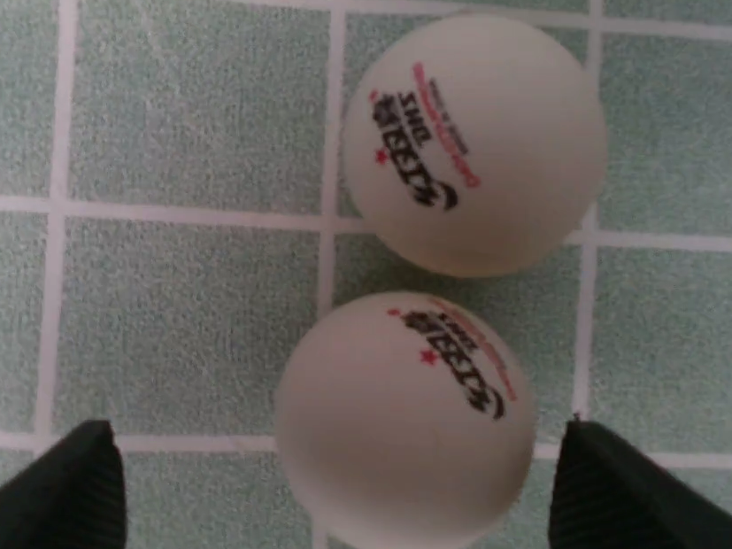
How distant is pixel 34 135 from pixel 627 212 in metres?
0.108

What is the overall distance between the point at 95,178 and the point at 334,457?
66 mm

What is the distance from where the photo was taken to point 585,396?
0.150 metres

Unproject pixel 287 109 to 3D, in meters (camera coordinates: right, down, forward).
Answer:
(-0.014, -0.030, 0.143)

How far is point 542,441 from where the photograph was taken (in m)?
0.149

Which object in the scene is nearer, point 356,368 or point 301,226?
point 356,368

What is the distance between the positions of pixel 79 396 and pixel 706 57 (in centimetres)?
13.1

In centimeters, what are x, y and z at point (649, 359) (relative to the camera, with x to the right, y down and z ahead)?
(5.2, 1.6, 15.1)

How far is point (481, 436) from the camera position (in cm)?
10.9

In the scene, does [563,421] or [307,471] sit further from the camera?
[563,421]

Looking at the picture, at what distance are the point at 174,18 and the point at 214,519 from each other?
3.49 inches

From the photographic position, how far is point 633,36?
0.153 m

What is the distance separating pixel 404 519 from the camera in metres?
0.110

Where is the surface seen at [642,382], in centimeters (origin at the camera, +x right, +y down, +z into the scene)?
(5.1, 2.0, 15.1)

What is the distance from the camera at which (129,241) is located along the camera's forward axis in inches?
5.44

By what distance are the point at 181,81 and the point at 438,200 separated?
0.184 feet

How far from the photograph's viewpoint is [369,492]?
0.361 feet

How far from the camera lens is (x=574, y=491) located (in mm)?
111

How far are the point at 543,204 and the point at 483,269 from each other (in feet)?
0.043

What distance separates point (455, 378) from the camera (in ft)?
0.361

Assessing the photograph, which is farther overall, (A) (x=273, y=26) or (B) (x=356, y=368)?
(A) (x=273, y=26)
